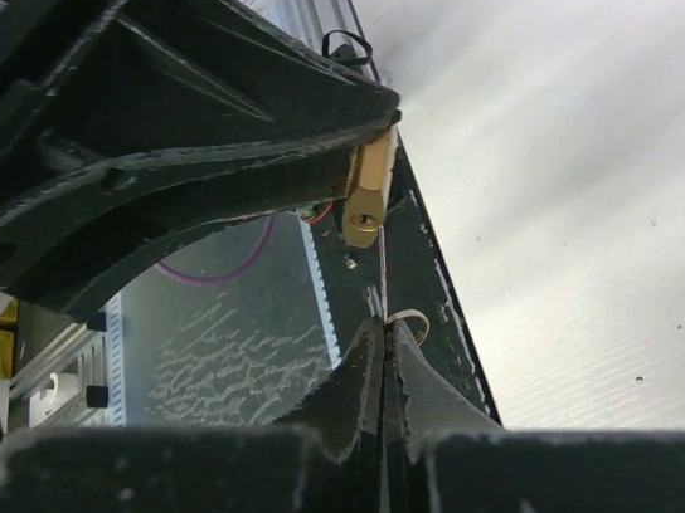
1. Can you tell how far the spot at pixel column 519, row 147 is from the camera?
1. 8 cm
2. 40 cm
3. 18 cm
2
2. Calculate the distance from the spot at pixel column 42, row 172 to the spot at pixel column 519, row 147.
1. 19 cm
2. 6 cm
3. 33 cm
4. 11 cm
3
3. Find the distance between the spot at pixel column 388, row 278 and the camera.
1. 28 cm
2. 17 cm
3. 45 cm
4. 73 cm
3
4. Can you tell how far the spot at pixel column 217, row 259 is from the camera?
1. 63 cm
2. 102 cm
1
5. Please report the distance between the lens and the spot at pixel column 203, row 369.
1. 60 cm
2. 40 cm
1
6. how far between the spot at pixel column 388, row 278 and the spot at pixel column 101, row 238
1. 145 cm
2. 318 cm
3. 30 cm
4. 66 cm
3
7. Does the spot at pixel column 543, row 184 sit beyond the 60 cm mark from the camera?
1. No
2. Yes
1
